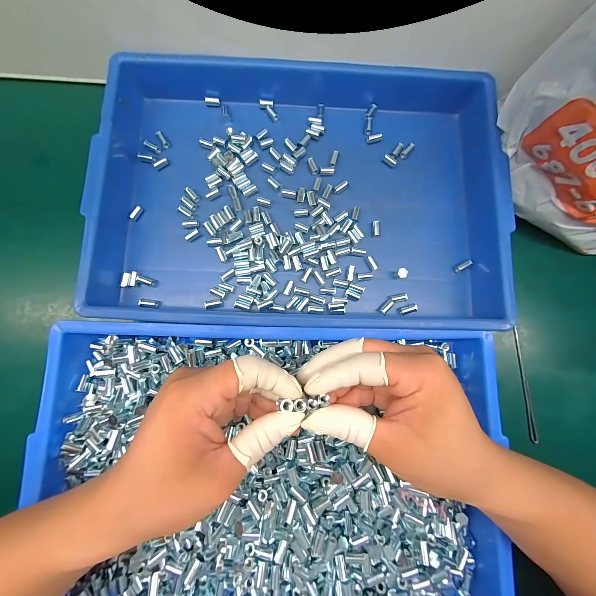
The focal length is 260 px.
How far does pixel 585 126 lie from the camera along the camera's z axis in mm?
201

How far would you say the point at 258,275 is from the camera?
0.926 ft

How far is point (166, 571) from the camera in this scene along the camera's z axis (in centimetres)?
23.0

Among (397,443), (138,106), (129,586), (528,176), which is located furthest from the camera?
(138,106)

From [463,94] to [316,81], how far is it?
174 mm

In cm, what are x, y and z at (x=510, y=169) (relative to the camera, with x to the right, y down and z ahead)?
(22.8, -13.8, 27.5)

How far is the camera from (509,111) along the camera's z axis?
0.831 ft

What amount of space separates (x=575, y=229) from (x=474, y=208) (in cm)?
10.2

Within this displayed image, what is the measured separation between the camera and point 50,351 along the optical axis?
0.237 meters

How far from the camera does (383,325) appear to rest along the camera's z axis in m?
0.252

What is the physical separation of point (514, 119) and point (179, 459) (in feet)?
1.293

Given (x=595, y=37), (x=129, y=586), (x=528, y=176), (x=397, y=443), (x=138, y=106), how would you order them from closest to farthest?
(x=397, y=443)
(x=595, y=37)
(x=129, y=586)
(x=528, y=176)
(x=138, y=106)

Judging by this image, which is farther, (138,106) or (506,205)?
(138,106)

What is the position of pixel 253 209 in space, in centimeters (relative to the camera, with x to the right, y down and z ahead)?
(-5.0, -10.0, 28.9)

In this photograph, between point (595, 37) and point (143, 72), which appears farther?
point (143, 72)

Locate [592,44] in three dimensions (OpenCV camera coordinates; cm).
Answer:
(20.9, -18.0, 18.3)

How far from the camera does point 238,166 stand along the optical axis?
11.65 inches

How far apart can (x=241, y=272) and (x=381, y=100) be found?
0.272 metres

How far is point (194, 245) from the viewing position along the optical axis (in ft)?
0.954

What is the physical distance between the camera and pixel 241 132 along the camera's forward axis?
30.1 centimetres

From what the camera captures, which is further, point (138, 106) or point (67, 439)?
point (138, 106)

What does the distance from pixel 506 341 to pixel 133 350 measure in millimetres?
401

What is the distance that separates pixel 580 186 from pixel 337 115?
0.255 metres
